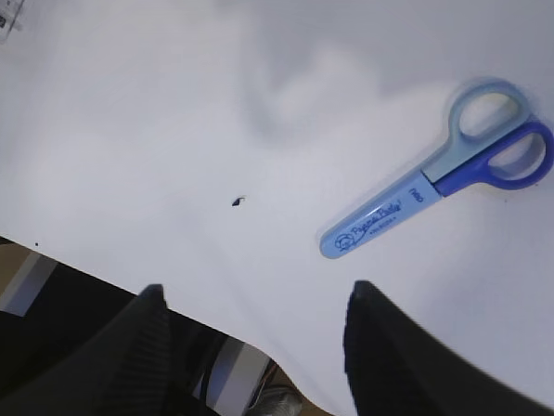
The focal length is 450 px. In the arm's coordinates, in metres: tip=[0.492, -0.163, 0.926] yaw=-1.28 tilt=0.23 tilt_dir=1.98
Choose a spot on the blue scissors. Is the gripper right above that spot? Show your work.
Blue scissors: pixel (432, 185)
Going straight down, the gripper lands at: (307, 141)
Offset right in the picture ≈ 0.063 m
Offset up in the picture ≈ -0.016 m
Picture right, in the arm's axes = (cos(yaw), sin(yaw)) = (cos(-1.28), sin(-1.28)) = (0.287, -0.958)
Picture up, in the arm's axes = (-sin(yaw), cos(yaw)) = (0.958, 0.287)
Move = offset right × picture right + offset up × picture up = 0.063 × (0.287, -0.958) + (-0.016) × (0.958, 0.287) = (0.003, -0.065) m
Target = tip + move = (0.492, -0.163) + (0.003, -0.065) = (0.495, -0.228) m
Length of the move = √(0.003² + (-0.065)²) = 0.065 m
Lined up (within 0.02 m)? 0.065 ≥ 0.02, so no
